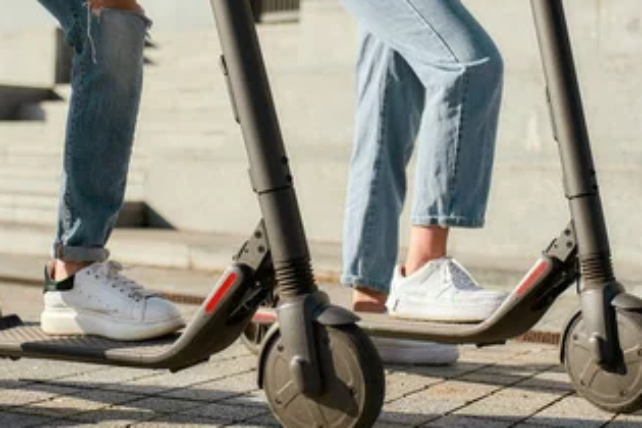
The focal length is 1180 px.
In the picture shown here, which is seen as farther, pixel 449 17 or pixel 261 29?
pixel 261 29

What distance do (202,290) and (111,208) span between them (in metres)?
2.75

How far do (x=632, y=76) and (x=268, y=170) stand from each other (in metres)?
4.21

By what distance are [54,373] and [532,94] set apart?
151 inches

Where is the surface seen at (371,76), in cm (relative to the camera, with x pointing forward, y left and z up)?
(356, -15, 42)

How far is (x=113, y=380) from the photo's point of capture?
3246mm

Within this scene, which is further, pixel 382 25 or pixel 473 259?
pixel 473 259

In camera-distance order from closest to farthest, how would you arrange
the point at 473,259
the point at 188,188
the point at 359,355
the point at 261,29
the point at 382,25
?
the point at 359,355
the point at 382,25
the point at 473,259
the point at 188,188
the point at 261,29

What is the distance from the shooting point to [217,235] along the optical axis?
24.3 feet

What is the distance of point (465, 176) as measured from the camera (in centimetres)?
325

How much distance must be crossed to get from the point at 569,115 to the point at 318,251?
3613 mm

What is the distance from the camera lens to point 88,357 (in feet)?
8.63

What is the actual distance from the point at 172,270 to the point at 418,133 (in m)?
3.30

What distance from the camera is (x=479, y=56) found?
10.2 ft

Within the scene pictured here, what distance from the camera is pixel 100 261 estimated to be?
9.48ft

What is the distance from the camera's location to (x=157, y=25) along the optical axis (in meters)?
12.6

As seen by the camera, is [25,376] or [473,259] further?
[473,259]

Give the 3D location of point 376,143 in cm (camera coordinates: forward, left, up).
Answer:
(352, -16, 21)

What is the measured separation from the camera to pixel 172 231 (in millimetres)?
7636

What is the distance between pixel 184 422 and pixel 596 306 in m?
0.98

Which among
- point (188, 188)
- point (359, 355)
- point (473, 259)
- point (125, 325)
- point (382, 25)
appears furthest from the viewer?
point (188, 188)

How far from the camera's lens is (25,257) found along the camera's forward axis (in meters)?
7.27

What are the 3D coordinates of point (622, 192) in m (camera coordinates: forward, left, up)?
(5.98, -1.51, 0.11)
